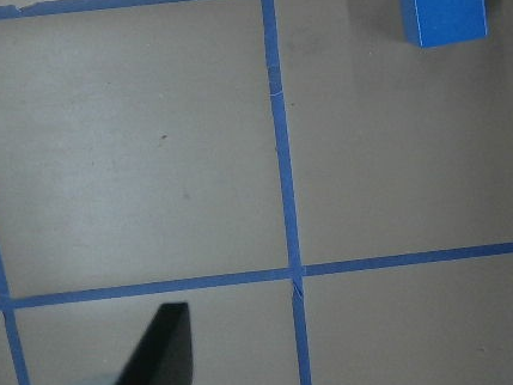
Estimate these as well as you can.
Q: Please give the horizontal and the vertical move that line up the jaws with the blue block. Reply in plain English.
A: Depth aside, aligning with the blue block needs a move of 7.6 cm to the right and 10.9 cm up.
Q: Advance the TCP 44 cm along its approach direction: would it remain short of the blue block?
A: No
